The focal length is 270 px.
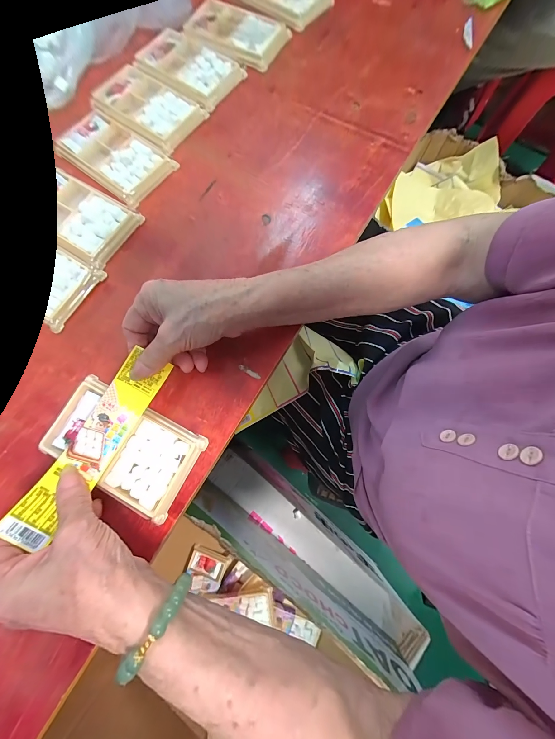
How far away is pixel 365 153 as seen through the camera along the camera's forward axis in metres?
0.33

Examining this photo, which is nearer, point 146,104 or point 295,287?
point 295,287

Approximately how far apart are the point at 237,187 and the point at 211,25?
0.26 meters

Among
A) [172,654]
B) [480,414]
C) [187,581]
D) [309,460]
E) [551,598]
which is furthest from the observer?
[309,460]

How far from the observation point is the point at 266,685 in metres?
0.17

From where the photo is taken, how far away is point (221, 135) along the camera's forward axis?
33.9 centimetres

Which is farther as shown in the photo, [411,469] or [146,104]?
[146,104]

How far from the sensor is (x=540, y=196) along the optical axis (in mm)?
840

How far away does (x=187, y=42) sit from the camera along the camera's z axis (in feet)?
1.18

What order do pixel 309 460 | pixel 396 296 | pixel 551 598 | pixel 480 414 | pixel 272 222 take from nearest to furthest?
pixel 551 598 → pixel 480 414 → pixel 396 296 → pixel 272 222 → pixel 309 460

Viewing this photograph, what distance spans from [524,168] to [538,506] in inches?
60.40

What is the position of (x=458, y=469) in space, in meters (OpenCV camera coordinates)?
(0.138, 0.076, 0.208)

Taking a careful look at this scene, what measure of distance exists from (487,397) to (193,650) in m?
0.27

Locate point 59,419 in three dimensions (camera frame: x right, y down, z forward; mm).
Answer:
(-203, 47, 254)

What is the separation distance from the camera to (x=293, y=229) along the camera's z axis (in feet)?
0.99

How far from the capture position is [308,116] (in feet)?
1.12

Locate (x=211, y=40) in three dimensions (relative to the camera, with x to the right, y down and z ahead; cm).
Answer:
(-8.7, -43.7, 36.2)

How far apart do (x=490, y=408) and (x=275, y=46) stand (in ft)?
1.62

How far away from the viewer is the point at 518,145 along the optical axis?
101.1 centimetres

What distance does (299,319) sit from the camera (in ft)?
0.82

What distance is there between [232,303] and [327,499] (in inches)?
16.48

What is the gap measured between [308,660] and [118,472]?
0.687 feet

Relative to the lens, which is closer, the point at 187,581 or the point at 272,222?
the point at 187,581
